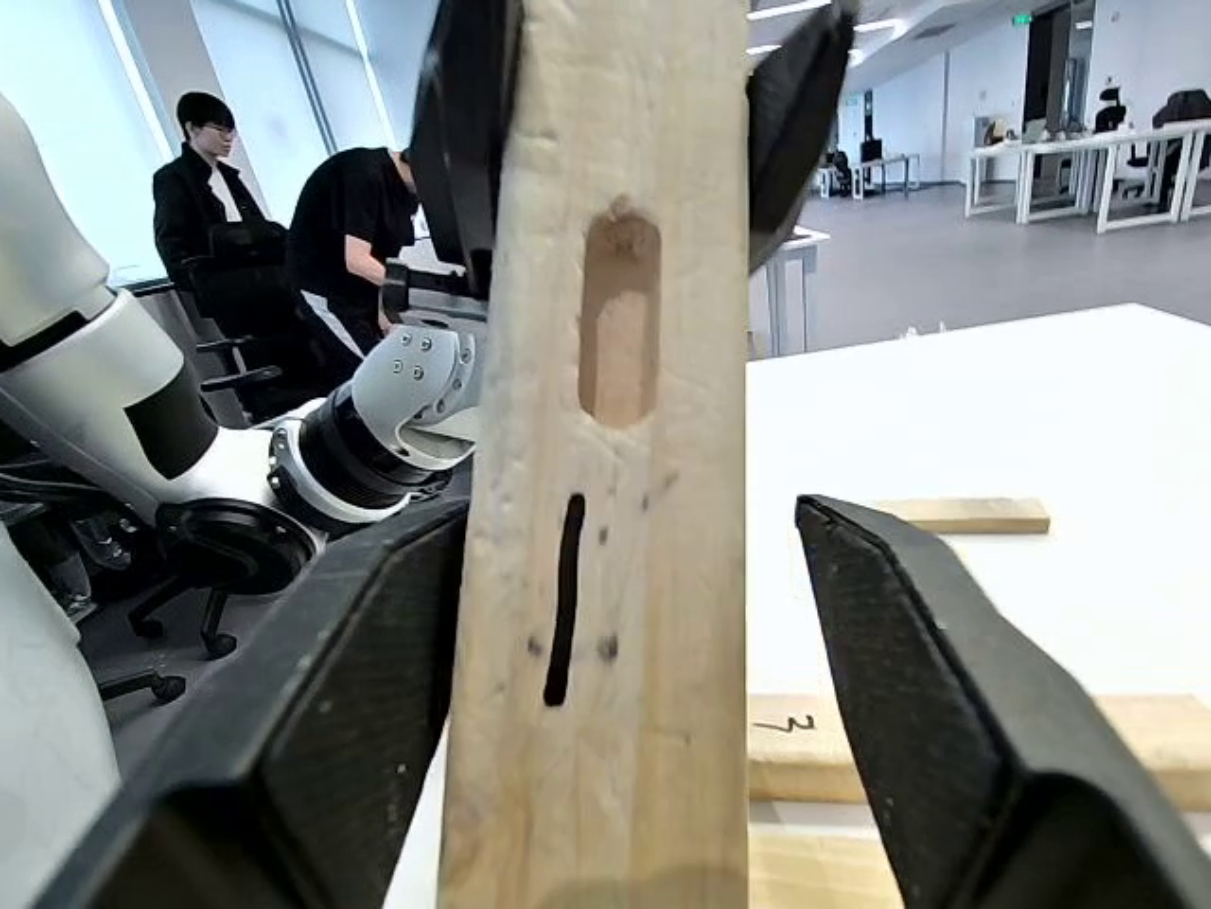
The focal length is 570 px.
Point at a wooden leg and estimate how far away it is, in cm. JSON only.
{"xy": [595, 777], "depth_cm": 7.3}
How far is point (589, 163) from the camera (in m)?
0.09
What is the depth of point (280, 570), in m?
0.29
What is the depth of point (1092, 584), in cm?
29.0
